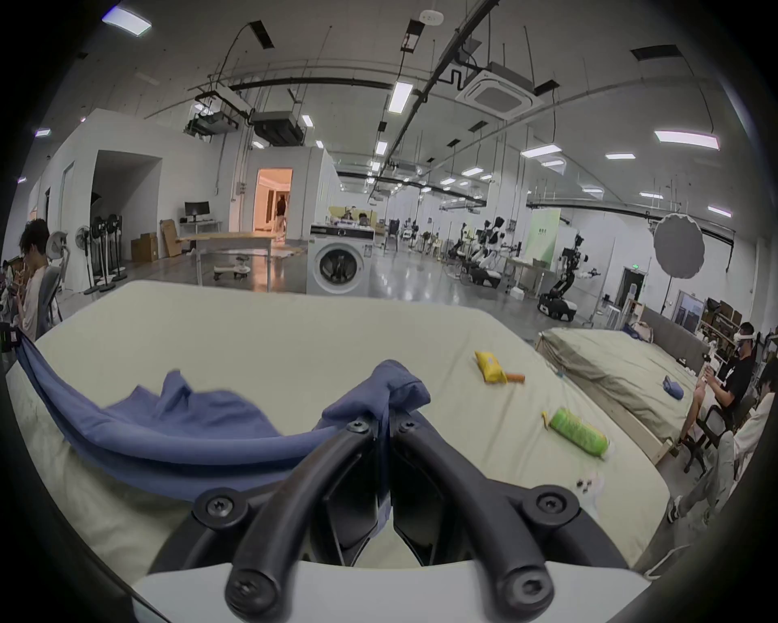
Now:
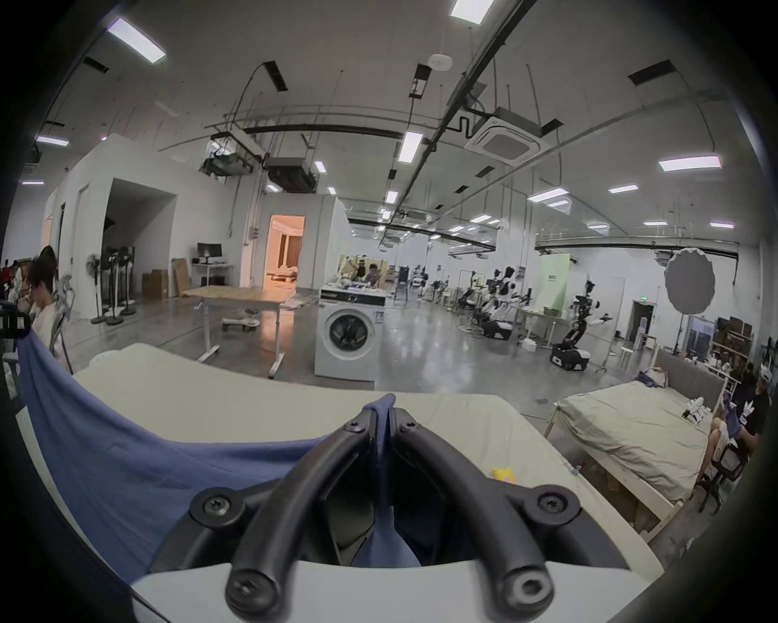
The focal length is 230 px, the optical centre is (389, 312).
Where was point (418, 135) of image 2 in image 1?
[409, 86]
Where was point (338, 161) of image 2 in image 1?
[326, 114]
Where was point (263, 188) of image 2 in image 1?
[250, 144]
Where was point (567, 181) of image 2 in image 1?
[561, 139]
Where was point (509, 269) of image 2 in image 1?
[499, 219]
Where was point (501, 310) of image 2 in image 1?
[490, 258]
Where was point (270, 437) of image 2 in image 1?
[262, 327]
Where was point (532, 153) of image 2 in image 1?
[524, 107]
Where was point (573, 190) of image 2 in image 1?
[567, 150]
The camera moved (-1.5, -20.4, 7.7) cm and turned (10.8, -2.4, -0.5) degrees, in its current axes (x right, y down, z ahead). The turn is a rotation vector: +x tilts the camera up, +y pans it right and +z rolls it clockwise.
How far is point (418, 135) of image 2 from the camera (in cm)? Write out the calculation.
Match in image 1: (409, 86)
Lens distortion: too large to triangulate
Estimated depth ~ 309.9 cm
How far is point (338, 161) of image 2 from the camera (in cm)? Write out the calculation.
Match in image 1: (326, 114)
Lens distortion: too large to triangulate
Estimated depth ~ 778.0 cm
